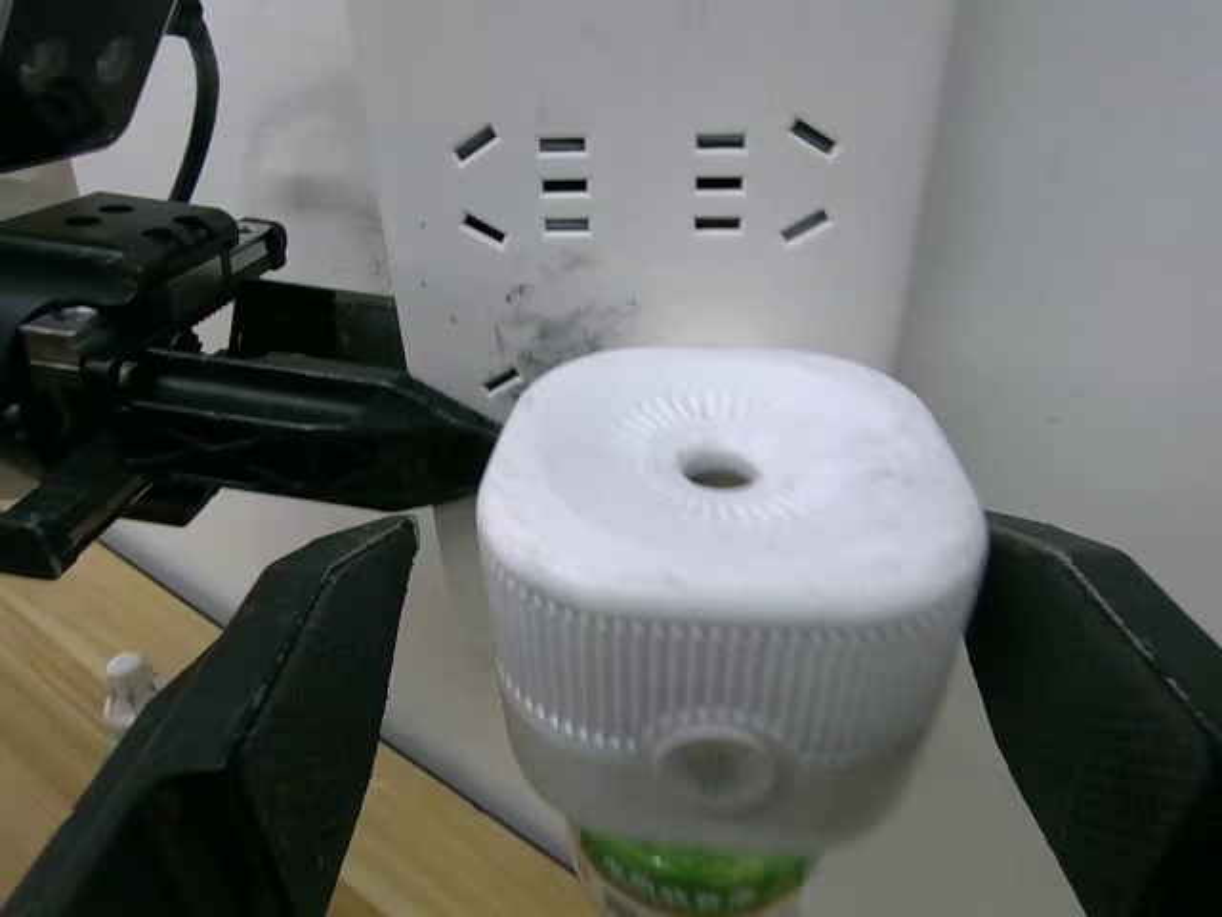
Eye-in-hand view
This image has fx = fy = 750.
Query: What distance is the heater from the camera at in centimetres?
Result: 7.2 centimetres from the camera.
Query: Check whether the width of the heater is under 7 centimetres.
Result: yep
